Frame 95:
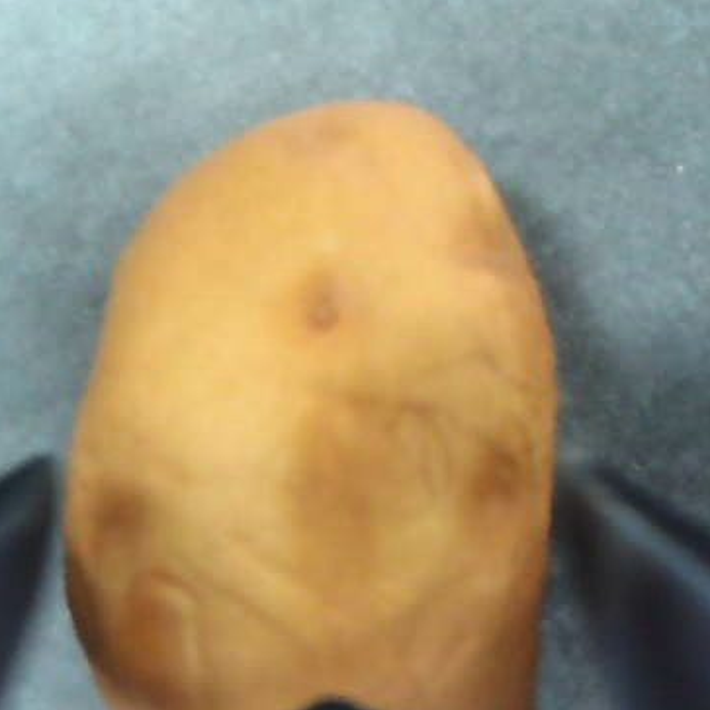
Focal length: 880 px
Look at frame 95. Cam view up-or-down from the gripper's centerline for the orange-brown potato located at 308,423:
Up.
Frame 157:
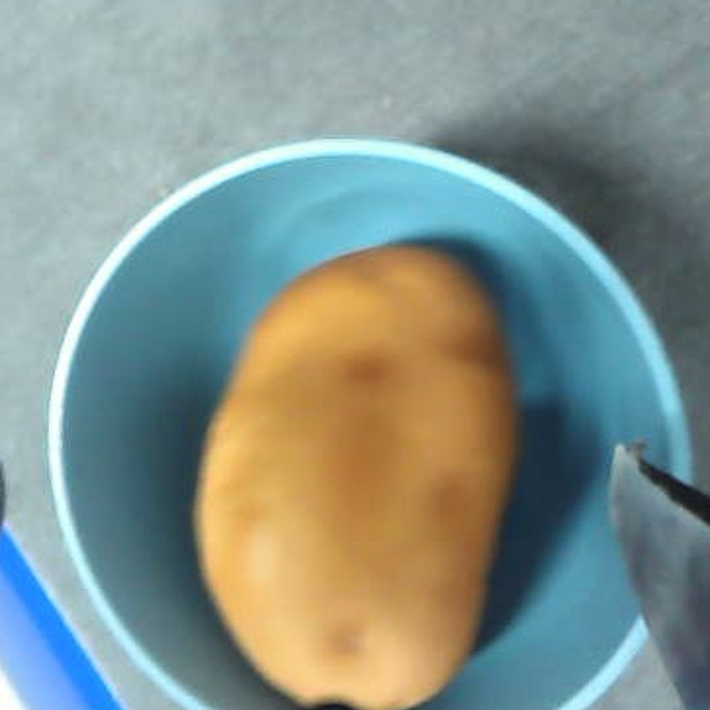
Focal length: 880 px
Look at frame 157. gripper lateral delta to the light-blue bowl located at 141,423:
3.9 cm to the left.
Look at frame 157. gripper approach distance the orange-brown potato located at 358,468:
1.6 cm.
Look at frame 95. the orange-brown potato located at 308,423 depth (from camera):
8.7 cm.
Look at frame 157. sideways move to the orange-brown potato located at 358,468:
0.6 cm to the right.
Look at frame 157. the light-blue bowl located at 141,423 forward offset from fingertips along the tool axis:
5.5 cm.
